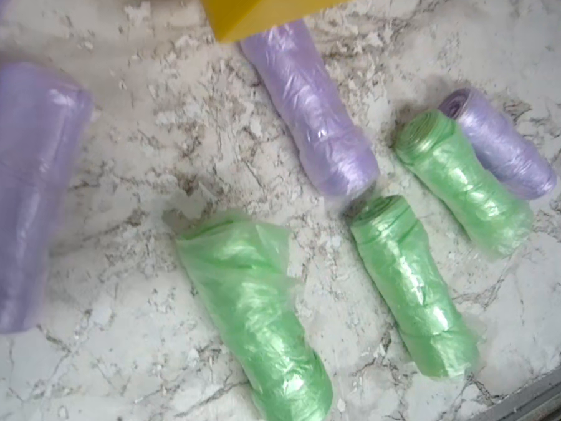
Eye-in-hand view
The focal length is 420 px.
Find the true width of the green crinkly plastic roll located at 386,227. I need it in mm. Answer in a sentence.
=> Measured across, the green crinkly plastic roll located at 386,227 comes to 36 millimetres.
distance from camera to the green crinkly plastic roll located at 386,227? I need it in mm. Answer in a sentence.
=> Relative to the camera, the green crinkly plastic roll located at 386,227 sits at a depth of 252 millimetres.
